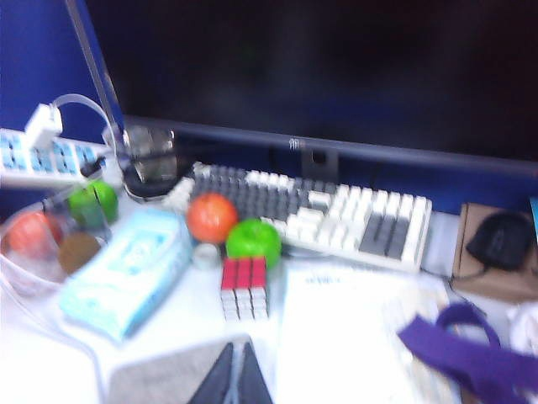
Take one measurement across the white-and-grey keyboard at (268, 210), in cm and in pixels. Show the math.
Physical size: about 43.3 cm
Opposite edges: (168, 194), (426, 236)
Apparent size = sqrt((426 - 168)^2 + (236 - 194)^2) = 261 px
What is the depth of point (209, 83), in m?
0.521
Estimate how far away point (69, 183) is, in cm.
69.8
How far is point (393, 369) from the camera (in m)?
0.410
